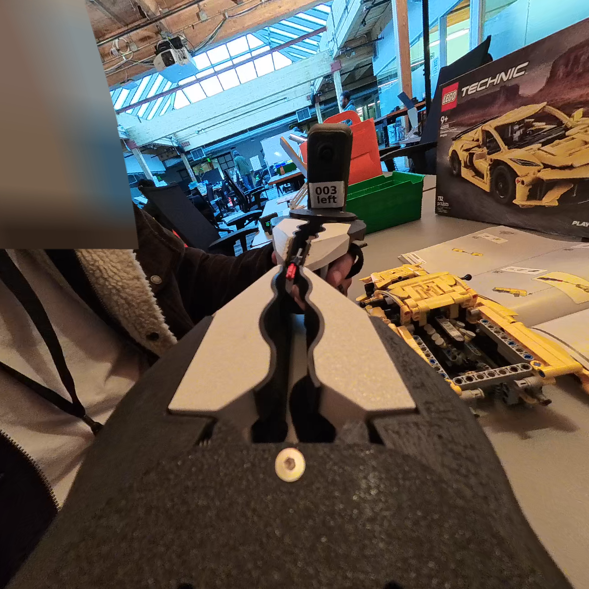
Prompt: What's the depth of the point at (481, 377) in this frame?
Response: Around 7.5 in.

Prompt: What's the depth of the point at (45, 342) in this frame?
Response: Around 9.3 in.

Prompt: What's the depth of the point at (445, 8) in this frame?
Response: Around 172.3 in.

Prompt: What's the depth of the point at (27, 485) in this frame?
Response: Around 6.8 in.

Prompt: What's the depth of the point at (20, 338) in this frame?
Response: Around 9.2 in.

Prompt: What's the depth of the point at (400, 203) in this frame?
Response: Around 23.9 in.

